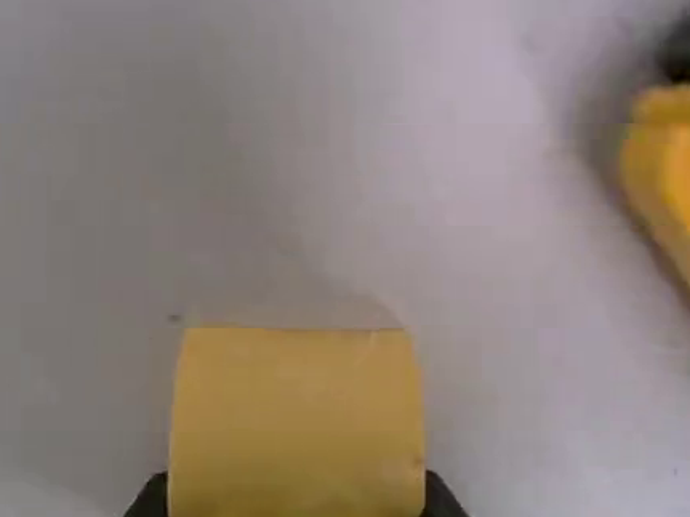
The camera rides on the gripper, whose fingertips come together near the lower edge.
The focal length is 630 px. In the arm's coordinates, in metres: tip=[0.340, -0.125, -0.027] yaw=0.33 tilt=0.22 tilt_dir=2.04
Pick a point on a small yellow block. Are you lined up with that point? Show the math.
Small yellow block: pixel (296, 405)
Spot straight below the gripper: (293, 509)
Gap right in the image ≈ 0.001 m
Gap up in the image ≈ 0.024 m
Image right, in the arm's axes = (cos(yaw), sin(yaw)) = (cos(0.33), sin(0.33)) = (0.946, 0.324)
Image up, in the arm's axes = (-sin(yaw), cos(yaw)) = (-0.324, 0.946)
Move = gap right × image right + gap up × image up = 0.001 × (0.946, 0.324) + 0.024 × (-0.324, 0.946) = (-0.007, 0.023) m
Goal = tip + move = (0.340, -0.125) + (-0.007, 0.023) = (0.333, -0.102) m
Distance to move = √((-0.007)² + 0.023²) = 0.024 m
Lined up (within 0.02 m)? 0.024 ≥ 0.02, so no
